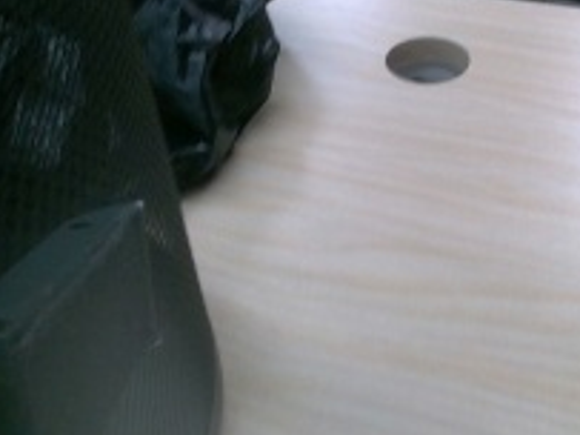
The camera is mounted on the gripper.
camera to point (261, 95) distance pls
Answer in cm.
That's 33.6 centimeters.

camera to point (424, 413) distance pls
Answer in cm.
That's 22.0 centimeters.

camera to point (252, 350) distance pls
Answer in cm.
That's 25.0 centimeters.

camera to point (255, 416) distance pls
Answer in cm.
That's 23.1 centimeters.

